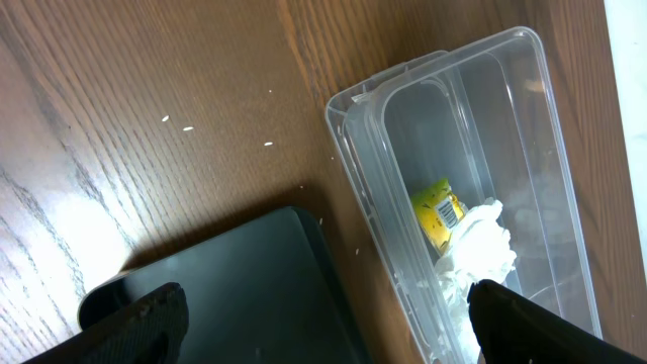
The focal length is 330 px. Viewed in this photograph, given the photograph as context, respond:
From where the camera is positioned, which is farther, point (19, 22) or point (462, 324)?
point (462, 324)

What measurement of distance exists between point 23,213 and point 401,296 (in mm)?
343

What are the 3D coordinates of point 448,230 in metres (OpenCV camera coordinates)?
(0.117, 0.045, 0.314)

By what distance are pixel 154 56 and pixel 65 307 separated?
0.716 feet

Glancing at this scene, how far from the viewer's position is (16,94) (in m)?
0.24

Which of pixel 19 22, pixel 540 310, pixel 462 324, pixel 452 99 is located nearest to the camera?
pixel 540 310

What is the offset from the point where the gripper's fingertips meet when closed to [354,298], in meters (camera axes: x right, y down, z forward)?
(0.030, 0.085, 0.242)

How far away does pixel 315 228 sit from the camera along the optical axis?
0.31m

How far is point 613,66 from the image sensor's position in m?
0.38

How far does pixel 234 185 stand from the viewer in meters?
0.29

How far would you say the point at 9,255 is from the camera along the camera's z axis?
0.25 meters

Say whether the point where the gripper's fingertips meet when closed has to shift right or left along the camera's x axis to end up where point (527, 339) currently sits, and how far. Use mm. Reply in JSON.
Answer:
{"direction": "right", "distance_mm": 45}

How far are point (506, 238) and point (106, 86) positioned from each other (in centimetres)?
37.7

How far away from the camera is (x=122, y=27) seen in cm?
24.8

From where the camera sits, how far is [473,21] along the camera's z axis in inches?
12.90

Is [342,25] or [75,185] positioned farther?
[342,25]

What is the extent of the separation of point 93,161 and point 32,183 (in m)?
0.04

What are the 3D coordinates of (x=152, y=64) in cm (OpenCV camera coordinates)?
(-13.7, -9.4, 25.7)

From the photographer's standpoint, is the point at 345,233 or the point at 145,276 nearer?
the point at 145,276

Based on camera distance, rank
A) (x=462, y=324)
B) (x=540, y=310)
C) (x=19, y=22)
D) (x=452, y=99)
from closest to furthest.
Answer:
(x=540, y=310) → (x=19, y=22) → (x=462, y=324) → (x=452, y=99)

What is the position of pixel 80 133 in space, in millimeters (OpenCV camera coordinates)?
(-190, -38, 251)

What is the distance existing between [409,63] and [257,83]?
14.6cm

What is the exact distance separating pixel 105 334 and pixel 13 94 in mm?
269

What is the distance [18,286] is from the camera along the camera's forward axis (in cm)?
25.7

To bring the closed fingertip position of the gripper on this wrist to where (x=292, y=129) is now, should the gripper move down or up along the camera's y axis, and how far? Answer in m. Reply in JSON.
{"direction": "up", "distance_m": 0.081}

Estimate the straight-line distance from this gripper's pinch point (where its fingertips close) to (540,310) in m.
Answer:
0.05

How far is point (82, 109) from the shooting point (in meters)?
0.25
